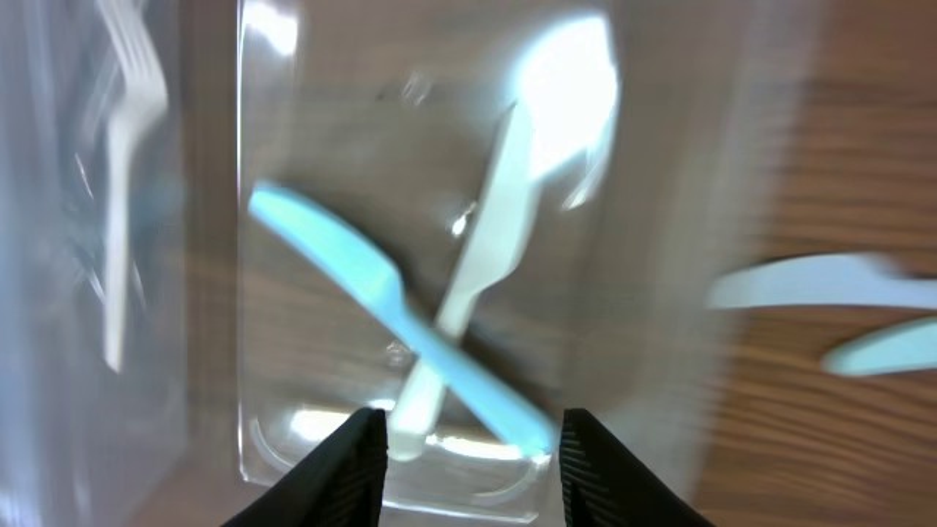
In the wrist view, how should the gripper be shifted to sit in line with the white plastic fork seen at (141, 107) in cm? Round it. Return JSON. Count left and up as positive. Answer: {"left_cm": 14, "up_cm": 5}
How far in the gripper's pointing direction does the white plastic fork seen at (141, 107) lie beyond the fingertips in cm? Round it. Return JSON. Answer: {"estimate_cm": 14}
